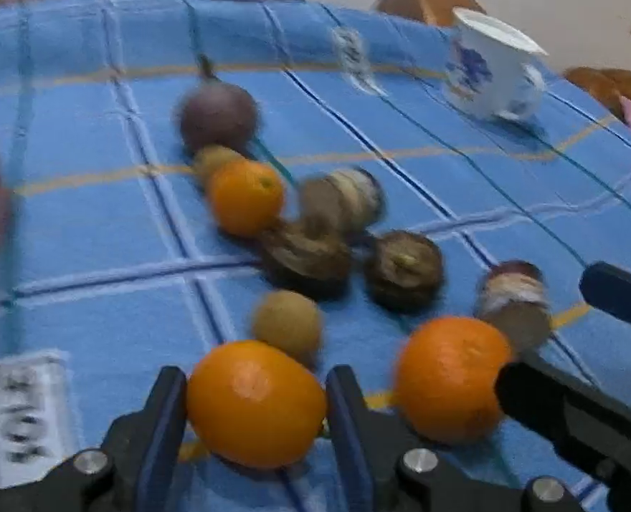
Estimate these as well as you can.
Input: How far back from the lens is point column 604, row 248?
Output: 0.274m.
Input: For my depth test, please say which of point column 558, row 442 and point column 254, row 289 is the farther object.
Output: Point column 254, row 289.
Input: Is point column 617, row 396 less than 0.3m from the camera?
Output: Yes.
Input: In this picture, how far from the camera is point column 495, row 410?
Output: 0.129m.
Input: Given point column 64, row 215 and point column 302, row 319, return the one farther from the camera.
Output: Point column 64, row 215.
